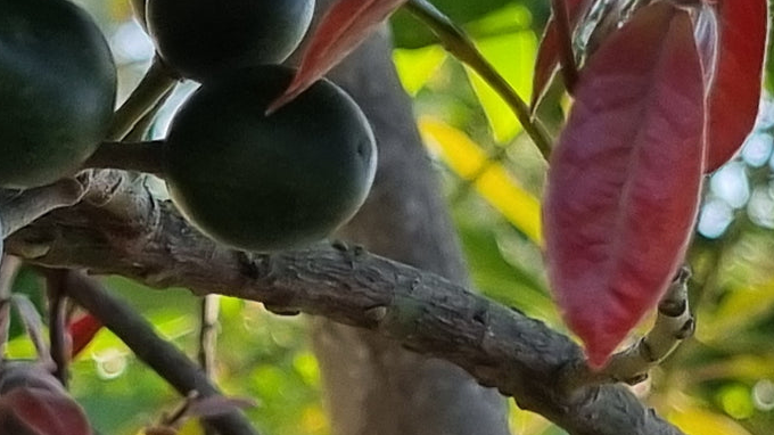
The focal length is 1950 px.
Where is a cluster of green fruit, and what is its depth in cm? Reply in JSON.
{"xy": [33, 100], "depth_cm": 14.0}
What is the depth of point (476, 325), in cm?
17.1
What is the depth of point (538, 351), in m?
0.174
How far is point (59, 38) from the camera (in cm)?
14.5
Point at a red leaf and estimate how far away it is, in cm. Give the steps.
Position in the image: (625, 175)
Edges: (589, 363), (665, 1)
Span in the image = √((665 − 589)² + (363 − 1)²) = 370 px
Physical span ≈ 2.8 cm
Distance = focal length × physical span ÷ span in the image = 1950 × 2.8 ÷ 370 = 14.8 cm
